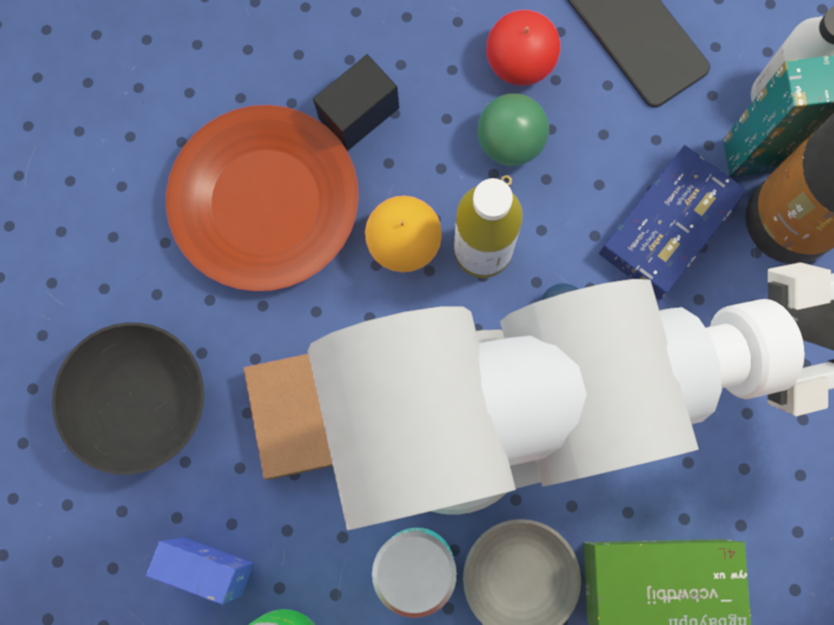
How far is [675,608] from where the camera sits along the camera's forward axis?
851 mm

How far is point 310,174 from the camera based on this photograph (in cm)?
98.9

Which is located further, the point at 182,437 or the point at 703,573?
the point at 182,437

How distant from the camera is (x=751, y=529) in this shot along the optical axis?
92.6 centimetres

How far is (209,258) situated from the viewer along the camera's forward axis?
3.165 ft

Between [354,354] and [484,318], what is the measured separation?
1.228 feet

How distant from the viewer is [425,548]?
31.86 inches

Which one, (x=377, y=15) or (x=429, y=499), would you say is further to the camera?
(x=377, y=15)

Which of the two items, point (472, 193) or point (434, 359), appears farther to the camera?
point (472, 193)

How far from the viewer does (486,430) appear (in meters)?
0.612

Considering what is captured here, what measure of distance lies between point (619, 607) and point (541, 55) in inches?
19.42

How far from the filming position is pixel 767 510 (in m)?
0.929

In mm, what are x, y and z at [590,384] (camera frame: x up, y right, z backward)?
(-45, 108, -644)

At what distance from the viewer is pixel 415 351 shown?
1.968 feet

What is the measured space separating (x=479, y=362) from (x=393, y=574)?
252 mm

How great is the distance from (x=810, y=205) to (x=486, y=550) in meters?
0.402

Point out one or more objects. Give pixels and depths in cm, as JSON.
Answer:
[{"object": "box", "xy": [672, 221], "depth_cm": 94.4}]

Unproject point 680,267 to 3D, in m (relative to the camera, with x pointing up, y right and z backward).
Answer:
(0.041, 0.239, -0.936)
